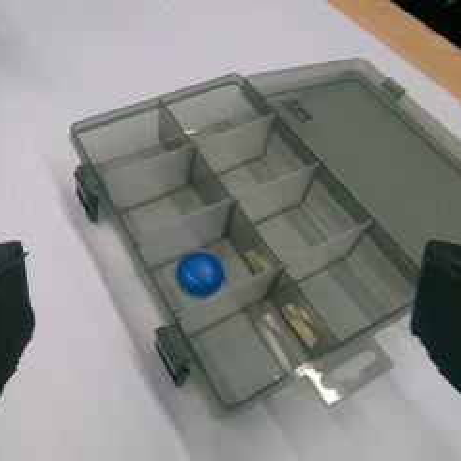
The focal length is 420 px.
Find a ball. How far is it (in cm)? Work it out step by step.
Location: (200, 271)
Edge pixels: (179, 263), (219, 283)
Size in the image = sqrt((219 - 179)^2 + (283 - 263)^2) = 45 px
Actual size: about 2.6 cm
Distance from the camera = focal length * actual size / size in the image = 420 * 2.6 / 45 = 24.3 cm
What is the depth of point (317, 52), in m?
0.397
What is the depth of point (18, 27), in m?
0.393
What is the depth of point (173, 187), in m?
0.289
